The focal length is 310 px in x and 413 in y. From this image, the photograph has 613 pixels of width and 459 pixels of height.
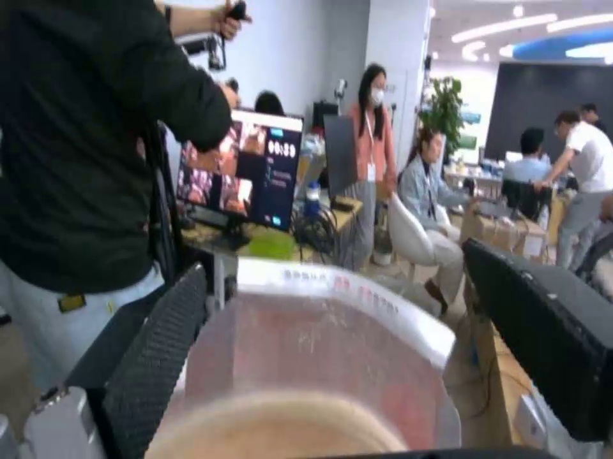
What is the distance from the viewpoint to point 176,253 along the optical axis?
975 mm

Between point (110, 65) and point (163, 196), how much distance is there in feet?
1.13

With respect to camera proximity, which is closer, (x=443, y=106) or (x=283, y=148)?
(x=283, y=148)

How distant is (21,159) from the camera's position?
24.42 inches

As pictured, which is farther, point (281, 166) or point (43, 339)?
point (281, 166)

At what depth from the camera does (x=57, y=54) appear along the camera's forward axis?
1.941 feet

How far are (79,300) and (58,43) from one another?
0.41 metres

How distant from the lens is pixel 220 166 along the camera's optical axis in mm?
1383

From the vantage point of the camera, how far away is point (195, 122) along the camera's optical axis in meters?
0.71

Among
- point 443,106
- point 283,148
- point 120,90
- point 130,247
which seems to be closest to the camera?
point 120,90

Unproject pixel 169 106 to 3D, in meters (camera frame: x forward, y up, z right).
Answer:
(0.667, 0.206, -0.295)

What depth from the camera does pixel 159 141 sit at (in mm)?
846

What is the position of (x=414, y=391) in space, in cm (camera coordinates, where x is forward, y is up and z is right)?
(29.7, -11.3, 10.3)

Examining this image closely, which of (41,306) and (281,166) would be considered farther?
(281,166)

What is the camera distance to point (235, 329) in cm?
32.7

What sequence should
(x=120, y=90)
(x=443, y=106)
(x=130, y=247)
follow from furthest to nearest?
(x=443, y=106) > (x=130, y=247) > (x=120, y=90)

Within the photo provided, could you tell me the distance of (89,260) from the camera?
2.268ft

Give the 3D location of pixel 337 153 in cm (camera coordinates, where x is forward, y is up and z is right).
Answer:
(175.6, 34.0, 17.7)

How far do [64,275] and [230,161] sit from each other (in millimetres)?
773

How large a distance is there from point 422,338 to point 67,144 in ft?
2.39

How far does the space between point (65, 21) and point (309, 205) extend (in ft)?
3.82

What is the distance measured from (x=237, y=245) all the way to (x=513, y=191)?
7.205ft

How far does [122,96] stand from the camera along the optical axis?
63.9cm
